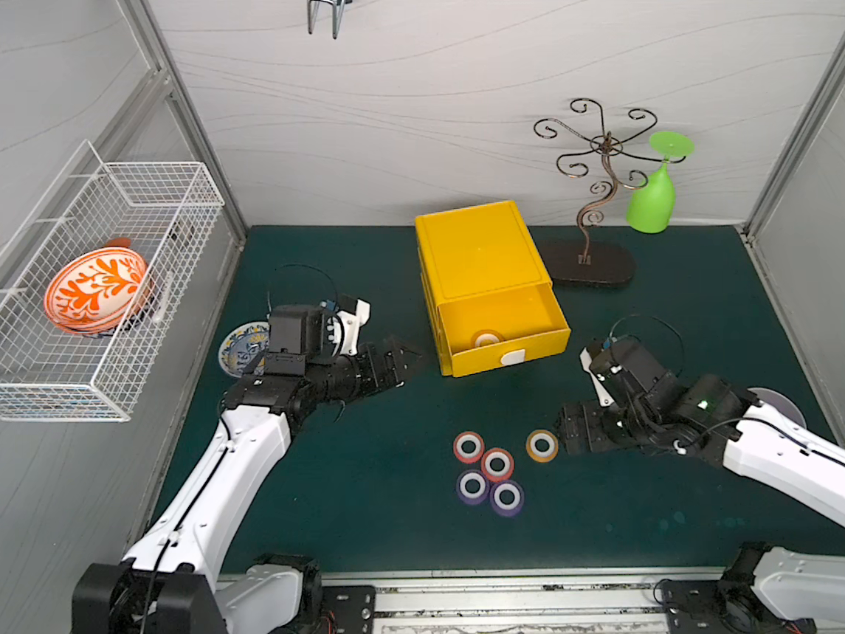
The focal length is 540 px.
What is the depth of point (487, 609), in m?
0.765
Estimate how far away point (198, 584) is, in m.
0.401
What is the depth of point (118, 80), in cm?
85.6
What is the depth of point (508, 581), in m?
0.783
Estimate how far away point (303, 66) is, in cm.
97.4
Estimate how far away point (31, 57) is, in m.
0.689
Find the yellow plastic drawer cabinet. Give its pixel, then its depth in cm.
(489, 292), 82.5 cm
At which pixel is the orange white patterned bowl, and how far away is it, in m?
(90, 292), 0.679 m
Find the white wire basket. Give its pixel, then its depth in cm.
(80, 309), 66.4 cm
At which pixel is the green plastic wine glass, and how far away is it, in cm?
(649, 206), 97.3 cm
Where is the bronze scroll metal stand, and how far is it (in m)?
(586, 257), 1.162 m
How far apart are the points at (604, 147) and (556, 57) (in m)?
0.189
